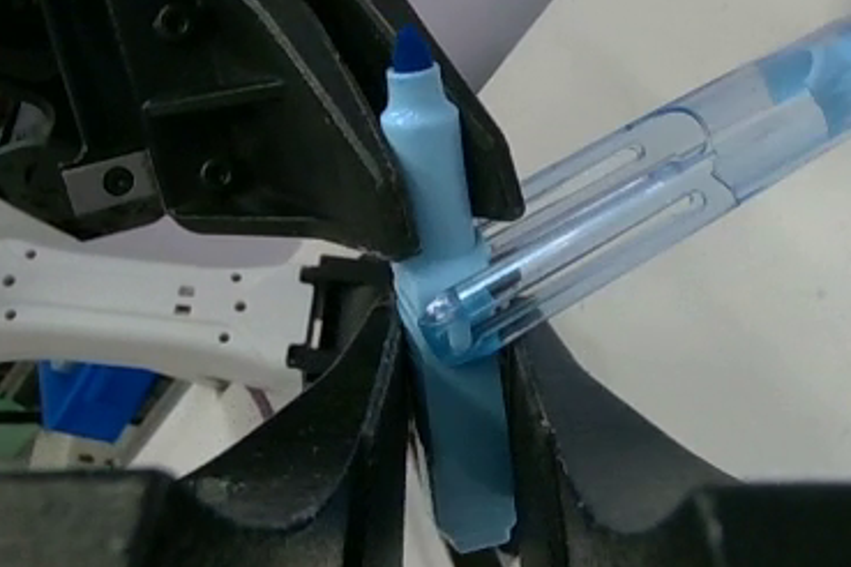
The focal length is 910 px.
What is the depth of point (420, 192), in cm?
11.7
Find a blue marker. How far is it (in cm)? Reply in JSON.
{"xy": [467, 436], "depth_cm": 12.2}
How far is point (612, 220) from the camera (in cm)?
12.0
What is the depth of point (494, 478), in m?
0.124
